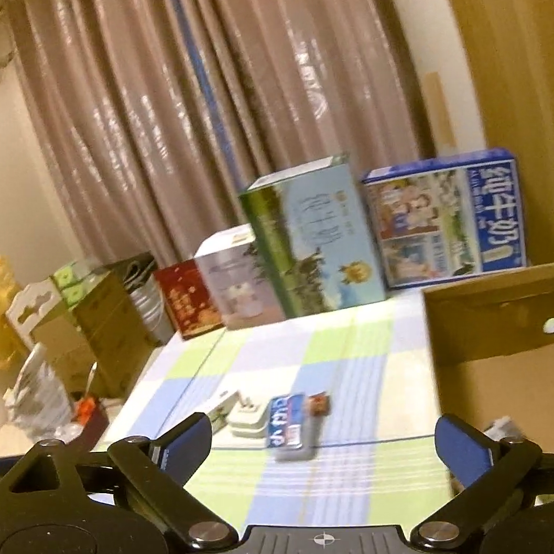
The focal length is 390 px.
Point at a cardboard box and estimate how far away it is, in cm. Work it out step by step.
Location: (305, 213)
Opposite edges: (261, 257), (367, 224)
Size in pixels = √((367 − 261)² + (257 − 224)²) = 111 px
True size ≈ 20.0 cm
Distance = focal length × true size / size in pixels = 390 × 20.0 / 111 = 70.3 cm
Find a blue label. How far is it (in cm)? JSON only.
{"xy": [285, 421], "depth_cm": 48.6}
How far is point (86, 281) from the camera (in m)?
1.381
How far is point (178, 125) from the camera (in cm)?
142.0
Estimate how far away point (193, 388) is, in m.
0.669
